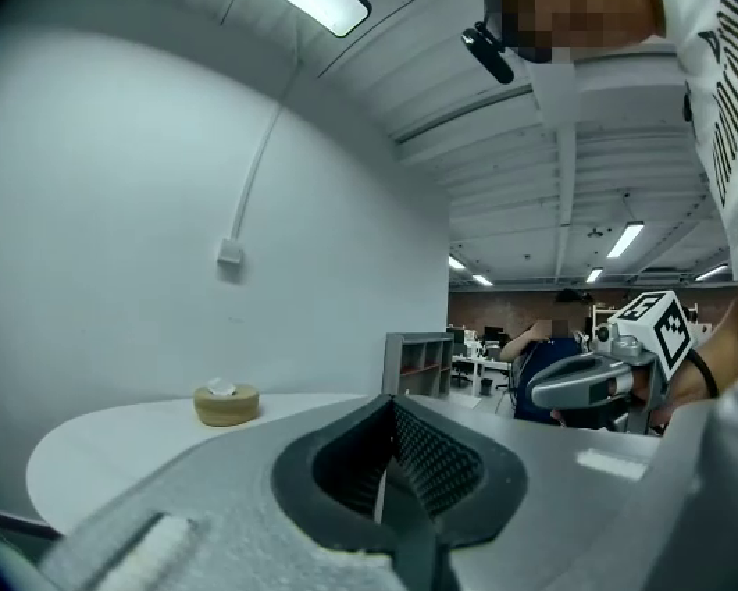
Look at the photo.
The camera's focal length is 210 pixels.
If I drew a straight line from point (396, 341) to point (562, 237), how long would it be in m? Number only.
=> 2.8
Camera-to-point (432, 365) range in m? Number only.
=> 1.6
how far is it point (317, 123) to point (307, 224)
I need it in m. Number only.
=> 0.6
Give me the range from the camera to point (562, 237). I need it in m. Number only.
=> 2.1
Which is nearest the camera out of point (546, 217) and point (396, 341)?
=> point (396, 341)
How far off is point (317, 123) from whoever took this picture in m? Number only.
=> 1.0
Is point (307, 224) nearer to the camera than point (542, 210), or the other way round?
=> point (307, 224)
